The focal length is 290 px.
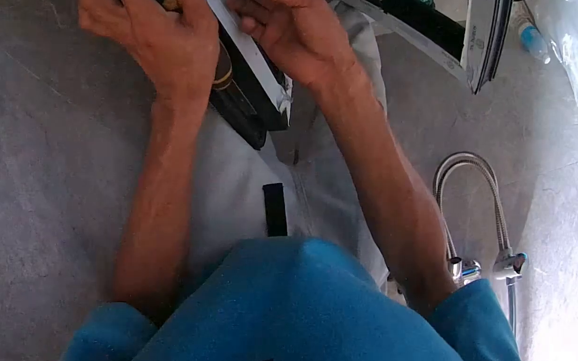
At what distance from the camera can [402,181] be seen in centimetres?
26.1

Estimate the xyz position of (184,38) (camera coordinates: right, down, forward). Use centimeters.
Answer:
(-6.6, -9.3, 16.4)

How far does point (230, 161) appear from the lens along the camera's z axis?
0.344 metres

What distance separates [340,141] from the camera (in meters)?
0.273

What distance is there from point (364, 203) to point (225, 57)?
200 mm

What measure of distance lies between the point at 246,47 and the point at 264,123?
116mm

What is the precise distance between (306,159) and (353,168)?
0.166 meters

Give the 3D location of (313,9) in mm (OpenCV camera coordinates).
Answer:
(26, -142, 212)

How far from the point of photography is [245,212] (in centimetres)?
34.3

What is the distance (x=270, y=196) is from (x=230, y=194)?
0.051 m

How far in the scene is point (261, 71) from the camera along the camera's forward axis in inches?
11.88

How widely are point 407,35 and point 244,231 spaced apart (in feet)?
1.381

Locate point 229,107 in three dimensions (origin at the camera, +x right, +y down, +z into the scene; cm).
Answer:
(-7.1, -8.9, 33.8)

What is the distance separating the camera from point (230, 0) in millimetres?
230

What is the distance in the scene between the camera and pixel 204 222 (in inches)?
12.16

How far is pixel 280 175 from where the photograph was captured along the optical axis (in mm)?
402

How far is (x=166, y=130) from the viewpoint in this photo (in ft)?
0.697
